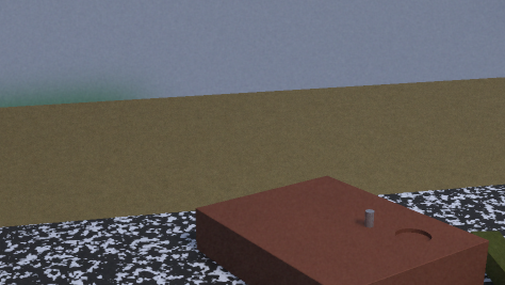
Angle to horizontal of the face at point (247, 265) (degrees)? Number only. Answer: 90
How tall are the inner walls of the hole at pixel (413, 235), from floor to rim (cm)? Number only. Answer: 0.4
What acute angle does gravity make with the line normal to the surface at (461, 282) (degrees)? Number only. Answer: 90
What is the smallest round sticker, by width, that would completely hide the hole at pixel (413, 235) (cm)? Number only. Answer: 3.0
